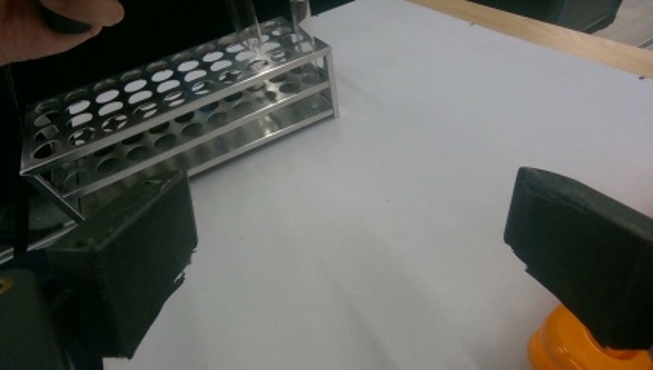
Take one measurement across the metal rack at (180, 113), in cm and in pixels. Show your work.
Actual size ≈ 24.0 cm
Edges: (26, 175), (330, 51)
Apparent size = √((330 - 26)² + (175 - 51)²) = 328 px
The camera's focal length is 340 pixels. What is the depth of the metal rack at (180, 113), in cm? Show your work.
Distance from the camera = focal length × actual size / apparent size = 340 × 24.0 / 328 = 24.9 cm
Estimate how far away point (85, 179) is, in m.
0.256
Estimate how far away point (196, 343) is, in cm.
19.8
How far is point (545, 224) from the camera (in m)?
0.075
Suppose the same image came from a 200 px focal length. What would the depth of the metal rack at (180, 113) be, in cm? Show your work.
Distance from the camera = focal length × actual size / apparent size = 200 × 24.0 / 328 = 14.6 cm
